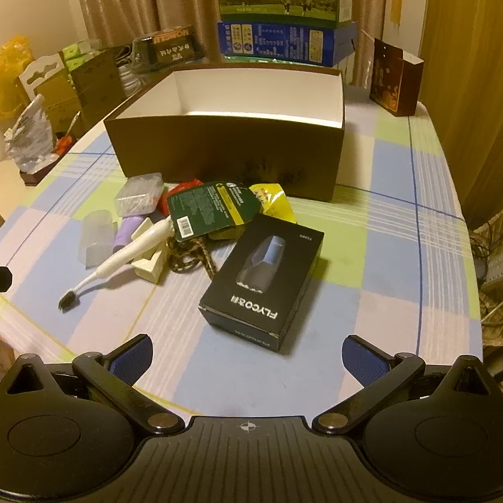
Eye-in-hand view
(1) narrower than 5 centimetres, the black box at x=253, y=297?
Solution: No.
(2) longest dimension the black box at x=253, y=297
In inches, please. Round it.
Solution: Best guess, 5 inches.
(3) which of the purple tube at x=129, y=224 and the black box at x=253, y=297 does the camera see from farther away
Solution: The purple tube.
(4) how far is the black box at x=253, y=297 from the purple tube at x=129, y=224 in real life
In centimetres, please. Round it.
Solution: It comes to 20 centimetres.
